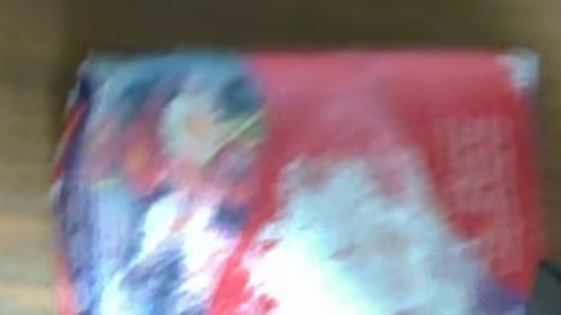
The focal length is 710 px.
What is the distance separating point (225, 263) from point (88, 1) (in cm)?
9.4

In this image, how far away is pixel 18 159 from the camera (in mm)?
190

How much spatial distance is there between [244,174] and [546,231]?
146 mm

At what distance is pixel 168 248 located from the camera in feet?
0.48

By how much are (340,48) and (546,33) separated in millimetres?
84

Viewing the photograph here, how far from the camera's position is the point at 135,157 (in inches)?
5.88

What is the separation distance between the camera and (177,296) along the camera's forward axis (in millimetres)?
148

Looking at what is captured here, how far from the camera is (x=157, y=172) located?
14.9 centimetres

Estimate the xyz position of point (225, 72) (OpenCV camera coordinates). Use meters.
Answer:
(-0.013, -0.019, 0.158)

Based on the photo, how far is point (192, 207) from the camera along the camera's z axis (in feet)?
0.49

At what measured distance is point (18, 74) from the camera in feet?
0.62

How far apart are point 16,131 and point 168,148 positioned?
0.06 metres

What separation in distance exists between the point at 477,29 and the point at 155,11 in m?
0.11

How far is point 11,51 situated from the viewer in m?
0.19

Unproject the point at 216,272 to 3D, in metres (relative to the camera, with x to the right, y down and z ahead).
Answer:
(-0.014, 0.024, 0.150)

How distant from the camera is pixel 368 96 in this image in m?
0.17

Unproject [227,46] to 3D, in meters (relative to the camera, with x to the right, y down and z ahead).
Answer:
(-0.017, -0.034, 0.214)
